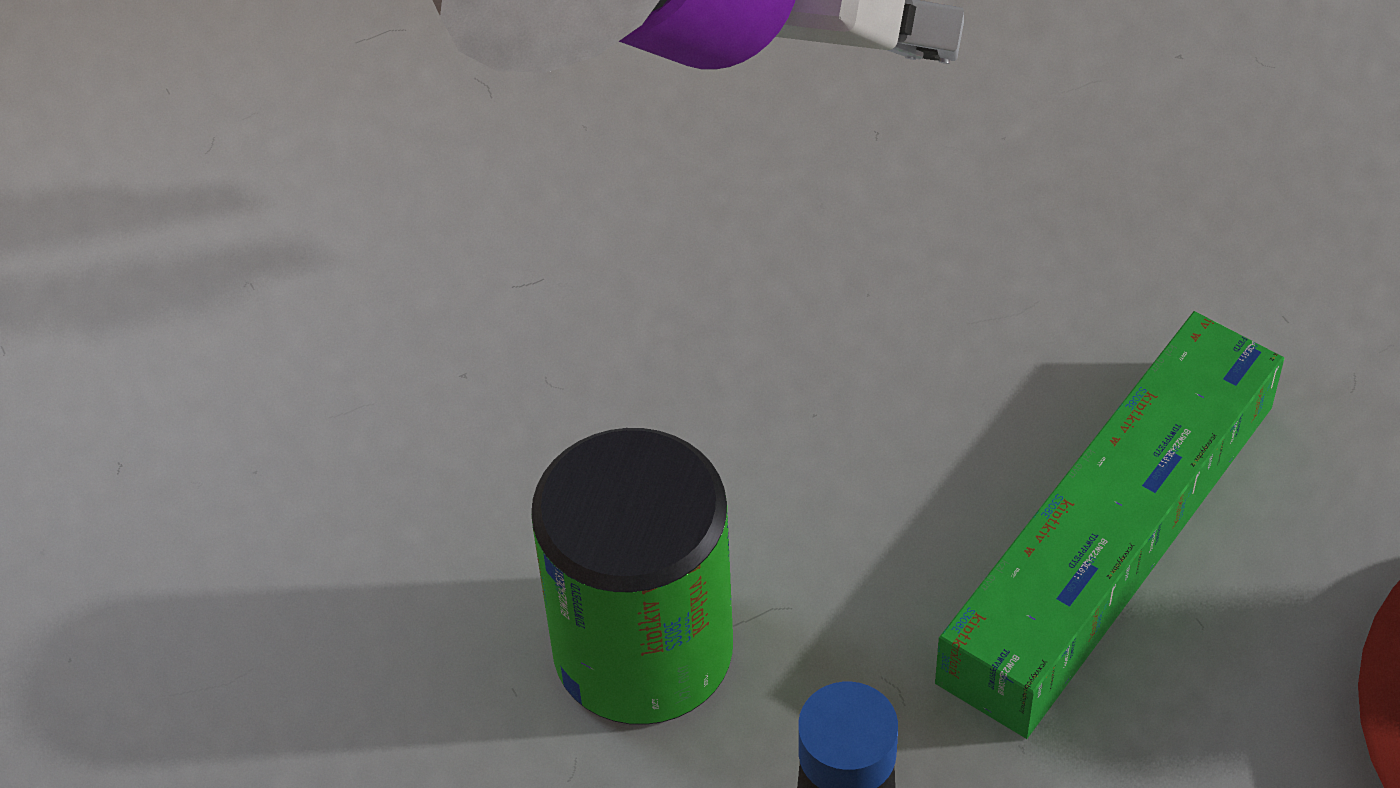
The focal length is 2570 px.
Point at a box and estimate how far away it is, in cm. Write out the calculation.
Location: (1107, 524)
Opposite edges: (1059, 483), (1160, 557)
Apparent span = √((1160 − 1059)² + (557 − 483)²) = 125 px
Actual span ≈ 5.3 cm
Depth = focal length × actual span ÷ apparent span = 2570 × 5.3 ÷ 125 = 109.0 cm
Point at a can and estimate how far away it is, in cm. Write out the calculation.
Location: (635, 574)
Opposite edges: (542, 589), (729, 562)
Apparent span = √((729 − 542)² + (589 − 562)²) = 189 px
Actual span ≈ 7.2 cm
Depth = focal length × actual span ÷ apparent span = 2570 × 7.2 ÷ 189 = 97.9 cm
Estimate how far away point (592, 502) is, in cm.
96.8
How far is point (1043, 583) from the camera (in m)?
1.025
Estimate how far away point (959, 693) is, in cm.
103.5
